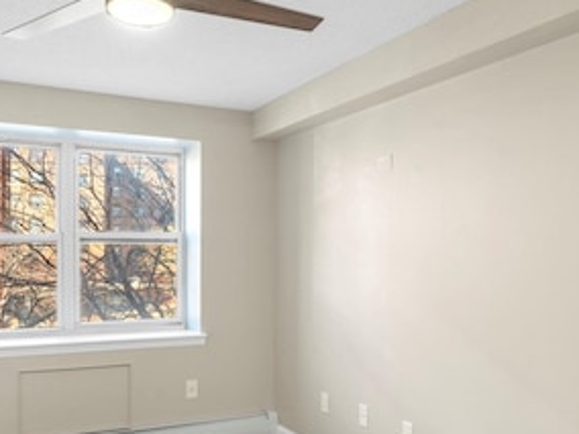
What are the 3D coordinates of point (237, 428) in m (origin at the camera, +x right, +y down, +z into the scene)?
(-0.37, 1.49, 4.21)

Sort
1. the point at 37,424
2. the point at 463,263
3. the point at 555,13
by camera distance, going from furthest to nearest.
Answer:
1. the point at 37,424
2. the point at 463,263
3. the point at 555,13

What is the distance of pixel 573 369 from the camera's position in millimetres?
2303

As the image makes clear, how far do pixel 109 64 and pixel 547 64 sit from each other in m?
2.18

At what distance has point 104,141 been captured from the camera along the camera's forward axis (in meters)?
4.19

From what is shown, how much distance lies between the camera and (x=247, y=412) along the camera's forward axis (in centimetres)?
429

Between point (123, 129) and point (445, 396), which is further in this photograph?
point (123, 129)

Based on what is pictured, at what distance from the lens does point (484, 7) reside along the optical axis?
255 cm

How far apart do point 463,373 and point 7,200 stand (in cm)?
292

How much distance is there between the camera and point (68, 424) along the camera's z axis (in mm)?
3723

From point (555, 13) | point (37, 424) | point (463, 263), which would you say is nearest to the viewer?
point (555, 13)

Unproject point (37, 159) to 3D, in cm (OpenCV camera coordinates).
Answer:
(-162, -35, 404)

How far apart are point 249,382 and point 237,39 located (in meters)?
2.38

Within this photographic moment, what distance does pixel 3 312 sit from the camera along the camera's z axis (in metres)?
3.84

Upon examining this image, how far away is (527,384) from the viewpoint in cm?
247

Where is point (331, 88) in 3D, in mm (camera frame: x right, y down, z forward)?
(227, -691, 3525)

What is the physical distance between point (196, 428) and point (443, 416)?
1876 mm

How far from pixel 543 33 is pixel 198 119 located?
8.04 ft

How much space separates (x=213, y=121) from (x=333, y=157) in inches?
38.6

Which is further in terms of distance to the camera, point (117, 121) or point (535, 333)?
point (117, 121)

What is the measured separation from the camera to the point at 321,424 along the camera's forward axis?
385cm

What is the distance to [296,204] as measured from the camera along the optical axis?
423cm

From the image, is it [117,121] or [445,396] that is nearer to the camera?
[445,396]
